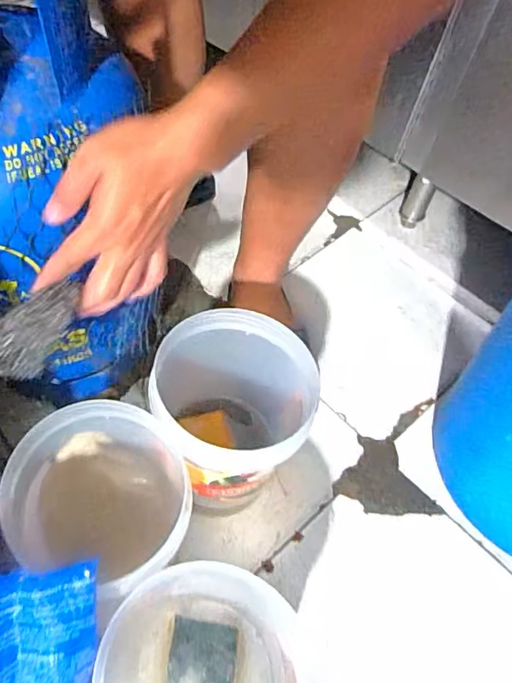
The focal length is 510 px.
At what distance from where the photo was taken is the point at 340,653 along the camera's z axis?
0.58 metres

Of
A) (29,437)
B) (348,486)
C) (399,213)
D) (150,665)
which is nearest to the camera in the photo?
(29,437)

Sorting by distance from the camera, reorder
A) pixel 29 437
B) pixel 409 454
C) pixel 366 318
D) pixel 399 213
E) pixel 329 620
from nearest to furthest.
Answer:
pixel 29 437 < pixel 329 620 < pixel 409 454 < pixel 366 318 < pixel 399 213

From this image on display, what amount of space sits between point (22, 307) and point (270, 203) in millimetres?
358

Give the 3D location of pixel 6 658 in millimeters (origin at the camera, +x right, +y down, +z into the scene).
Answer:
(-175, 222, 338)

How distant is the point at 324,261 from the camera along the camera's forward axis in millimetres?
898

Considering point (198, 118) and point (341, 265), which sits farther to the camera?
point (341, 265)

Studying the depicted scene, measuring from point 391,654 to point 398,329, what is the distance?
1.456 feet

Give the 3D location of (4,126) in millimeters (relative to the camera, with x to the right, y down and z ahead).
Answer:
(-197, -168, 374)

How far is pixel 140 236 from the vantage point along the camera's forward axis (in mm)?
381

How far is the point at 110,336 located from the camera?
600 mm

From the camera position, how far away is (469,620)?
2.030 ft

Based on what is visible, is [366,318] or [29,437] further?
[366,318]

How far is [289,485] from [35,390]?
341mm

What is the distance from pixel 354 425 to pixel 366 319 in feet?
0.61

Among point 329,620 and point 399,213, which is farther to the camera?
point 399,213

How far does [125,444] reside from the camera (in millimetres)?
538

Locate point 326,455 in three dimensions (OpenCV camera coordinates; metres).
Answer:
(0.089, 0.152, 0.703)

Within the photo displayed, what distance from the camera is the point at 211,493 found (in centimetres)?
54.8

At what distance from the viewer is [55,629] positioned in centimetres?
34.7

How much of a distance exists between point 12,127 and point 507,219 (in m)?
0.67

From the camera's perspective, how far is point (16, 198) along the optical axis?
0.39m

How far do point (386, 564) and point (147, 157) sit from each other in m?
0.54
